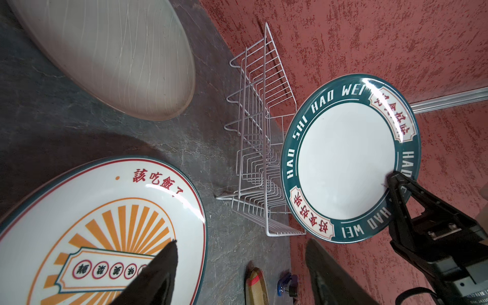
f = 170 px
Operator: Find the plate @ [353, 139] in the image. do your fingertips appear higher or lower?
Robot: Lower.
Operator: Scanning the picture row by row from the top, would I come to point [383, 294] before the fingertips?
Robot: No.
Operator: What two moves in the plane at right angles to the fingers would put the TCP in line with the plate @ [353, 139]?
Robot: Right by 134 millimeters / up by 7 millimeters.
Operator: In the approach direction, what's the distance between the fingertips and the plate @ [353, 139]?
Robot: 128 millimeters.
